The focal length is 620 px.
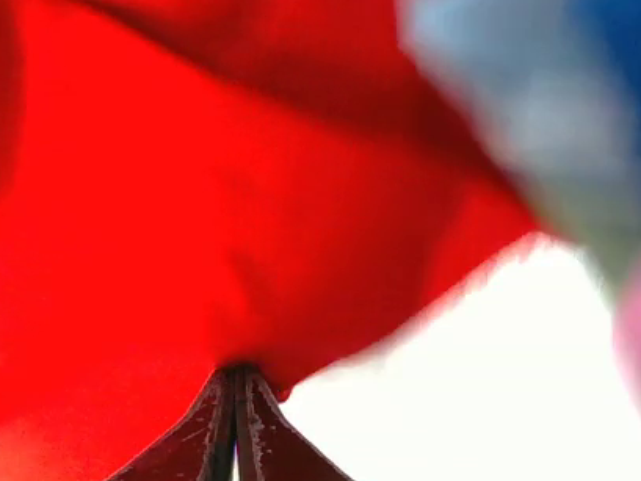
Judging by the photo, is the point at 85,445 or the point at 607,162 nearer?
the point at 607,162

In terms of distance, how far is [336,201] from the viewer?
12.0 centimetres

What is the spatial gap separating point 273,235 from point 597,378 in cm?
7.4

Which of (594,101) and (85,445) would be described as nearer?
(594,101)

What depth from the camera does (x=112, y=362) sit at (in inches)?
5.52

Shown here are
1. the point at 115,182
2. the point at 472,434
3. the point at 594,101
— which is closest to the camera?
the point at 594,101

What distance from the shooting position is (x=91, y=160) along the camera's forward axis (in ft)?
0.401

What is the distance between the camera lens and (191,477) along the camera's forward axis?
0.257 ft

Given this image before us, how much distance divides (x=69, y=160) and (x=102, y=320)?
37 millimetres

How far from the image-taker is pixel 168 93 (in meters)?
0.116

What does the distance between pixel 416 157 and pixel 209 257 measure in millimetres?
46

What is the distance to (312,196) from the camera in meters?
0.120

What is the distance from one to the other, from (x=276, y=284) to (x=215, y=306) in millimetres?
15

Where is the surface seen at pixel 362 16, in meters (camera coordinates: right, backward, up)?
(0.007, -0.107, 0.037)

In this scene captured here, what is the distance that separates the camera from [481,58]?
4.13 inches

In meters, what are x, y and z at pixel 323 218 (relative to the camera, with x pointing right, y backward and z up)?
(0.000, -0.122, 0.004)

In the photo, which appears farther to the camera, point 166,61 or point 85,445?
point 85,445

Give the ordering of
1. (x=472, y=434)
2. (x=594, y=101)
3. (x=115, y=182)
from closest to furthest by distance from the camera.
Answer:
(x=594, y=101) → (x=115, y=182) → (x=472, y=434)

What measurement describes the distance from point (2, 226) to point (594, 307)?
0.406 ft

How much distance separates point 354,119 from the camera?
0.114 m

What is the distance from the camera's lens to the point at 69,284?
5.20 inches

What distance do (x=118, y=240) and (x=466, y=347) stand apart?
0.253 feet

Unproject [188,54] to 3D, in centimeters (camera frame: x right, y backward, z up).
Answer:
(-2.4, -11.4, 3.4)
